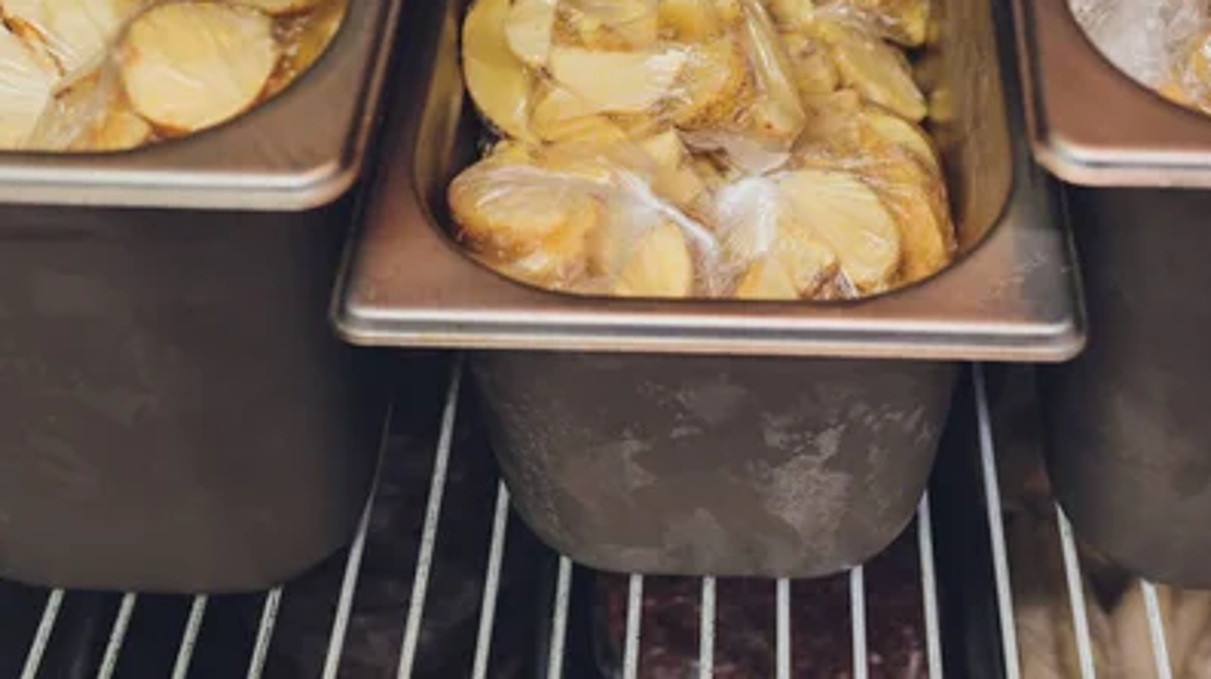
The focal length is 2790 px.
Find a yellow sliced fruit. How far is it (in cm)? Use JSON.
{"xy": [197, 62], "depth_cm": 71.8}
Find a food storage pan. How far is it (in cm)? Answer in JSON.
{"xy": [704, 374], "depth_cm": 71.8}
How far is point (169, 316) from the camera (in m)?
0.717
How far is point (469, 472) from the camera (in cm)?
91.3
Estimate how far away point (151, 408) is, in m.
0.739
